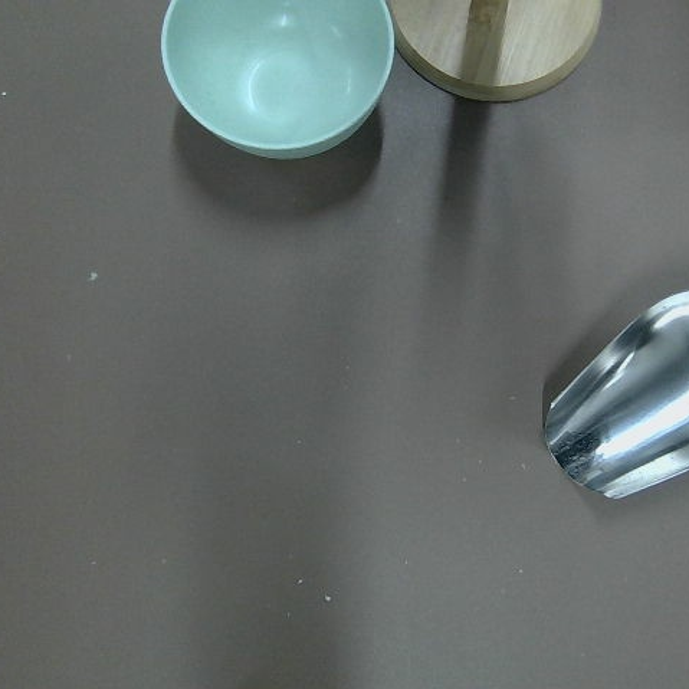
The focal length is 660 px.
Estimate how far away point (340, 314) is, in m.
0.423
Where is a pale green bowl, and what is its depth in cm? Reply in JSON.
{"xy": [281, 78], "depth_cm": 43.1}
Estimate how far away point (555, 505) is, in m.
0.412
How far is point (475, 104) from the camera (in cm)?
44.7
